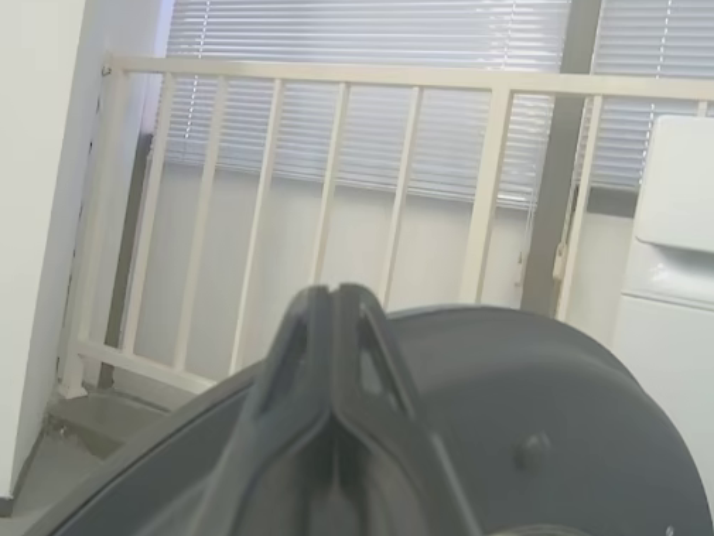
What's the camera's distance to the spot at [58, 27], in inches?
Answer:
46.2in
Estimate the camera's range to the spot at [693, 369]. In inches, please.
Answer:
17.1in
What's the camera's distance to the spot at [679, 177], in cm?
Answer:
44.1cm
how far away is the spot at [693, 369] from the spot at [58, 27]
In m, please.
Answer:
1.150m
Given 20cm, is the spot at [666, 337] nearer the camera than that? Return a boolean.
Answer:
False
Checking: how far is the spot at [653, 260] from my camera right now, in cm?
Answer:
44.7cm
